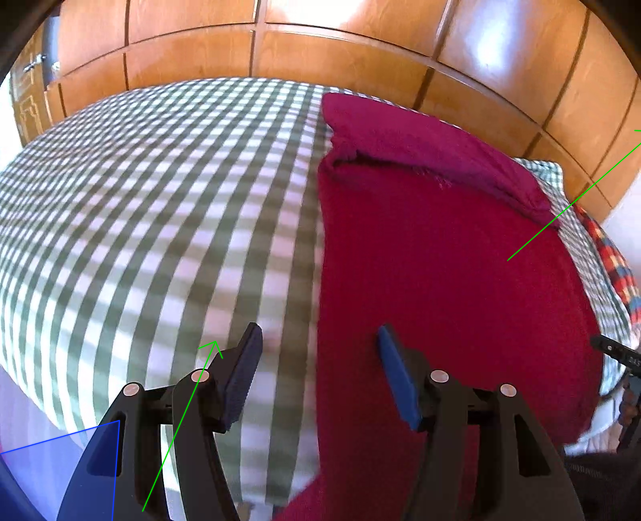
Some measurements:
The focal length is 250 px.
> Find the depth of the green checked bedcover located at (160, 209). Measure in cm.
17.0 cm.
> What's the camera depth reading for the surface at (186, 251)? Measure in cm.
15.0 cm.
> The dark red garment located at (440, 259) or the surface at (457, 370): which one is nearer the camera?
The surface at (457, 370).
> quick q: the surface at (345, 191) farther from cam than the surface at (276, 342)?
Yes.
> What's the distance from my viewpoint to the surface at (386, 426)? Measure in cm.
10.5 cm.
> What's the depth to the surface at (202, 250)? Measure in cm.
15.3 cm.
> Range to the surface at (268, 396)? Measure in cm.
11.0 cm.
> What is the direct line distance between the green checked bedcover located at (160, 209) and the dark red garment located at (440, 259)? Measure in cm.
23.0 cm.
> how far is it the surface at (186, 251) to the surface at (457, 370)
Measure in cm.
19.3 cm.
